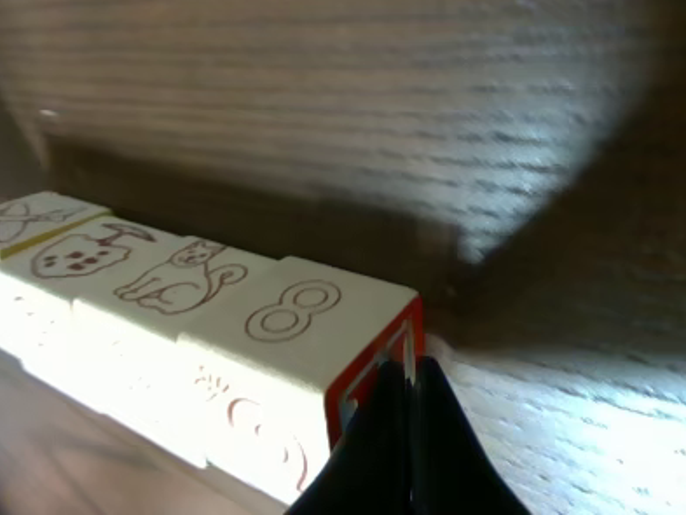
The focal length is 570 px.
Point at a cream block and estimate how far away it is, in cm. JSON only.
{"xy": [283, 350], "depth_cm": 9.0}
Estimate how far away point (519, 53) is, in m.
0.076
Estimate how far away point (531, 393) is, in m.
0.097
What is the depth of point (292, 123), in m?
0.102
